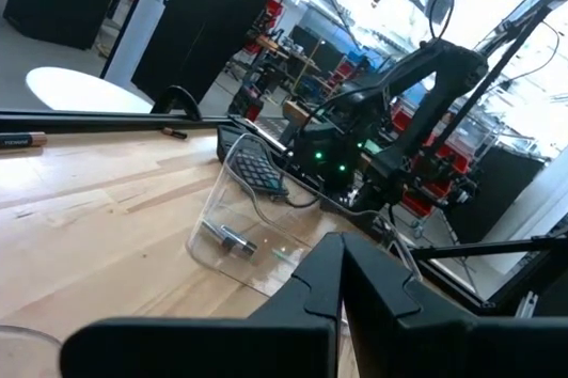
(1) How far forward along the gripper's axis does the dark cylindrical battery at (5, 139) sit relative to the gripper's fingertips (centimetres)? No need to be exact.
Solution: 23 centimetres
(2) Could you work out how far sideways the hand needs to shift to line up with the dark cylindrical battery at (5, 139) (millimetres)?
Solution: Left by 308 millimetres
